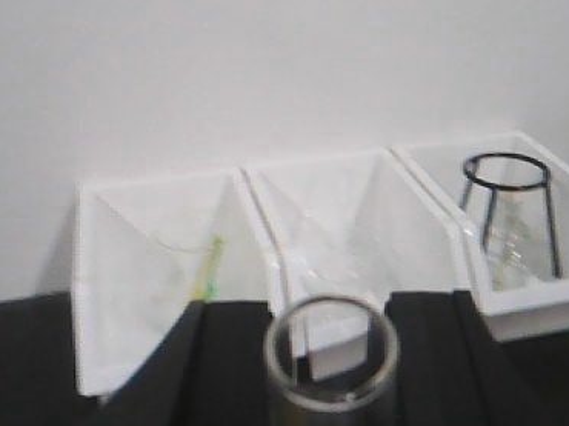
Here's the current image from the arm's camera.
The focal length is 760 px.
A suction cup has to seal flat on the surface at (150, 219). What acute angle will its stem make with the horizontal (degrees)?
Approx. 5°.
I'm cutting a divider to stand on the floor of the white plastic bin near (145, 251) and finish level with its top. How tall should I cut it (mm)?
Approx. 98 mm.
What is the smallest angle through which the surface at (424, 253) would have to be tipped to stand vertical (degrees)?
Approx. 10°.
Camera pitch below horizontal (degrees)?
Approx. 28°.
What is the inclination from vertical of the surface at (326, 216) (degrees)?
Approx. 5°.
